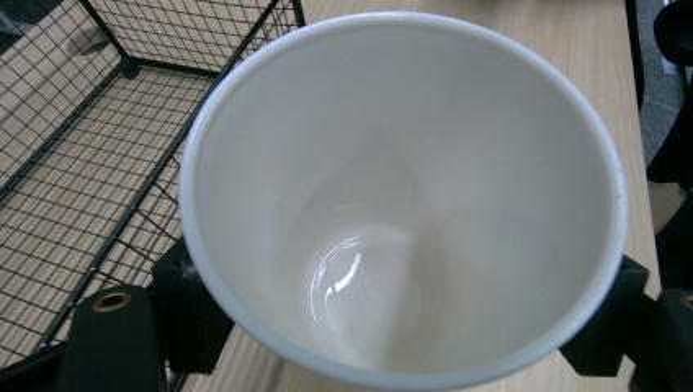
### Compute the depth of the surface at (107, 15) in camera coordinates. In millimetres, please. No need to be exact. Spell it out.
Three hundred ninety-eight millimetres.

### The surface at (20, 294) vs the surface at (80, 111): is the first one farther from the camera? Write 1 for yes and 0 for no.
0

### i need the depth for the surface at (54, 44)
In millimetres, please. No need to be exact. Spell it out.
Three hundred seventy-seven millimetres.

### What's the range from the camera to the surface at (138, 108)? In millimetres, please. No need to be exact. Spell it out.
Three hundred thirteen millimetres.

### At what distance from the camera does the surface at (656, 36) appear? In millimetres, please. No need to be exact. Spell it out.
Three hundred forty-nine millimetres.

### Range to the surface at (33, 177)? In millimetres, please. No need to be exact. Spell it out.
Two hundred eighty-two millimetres.

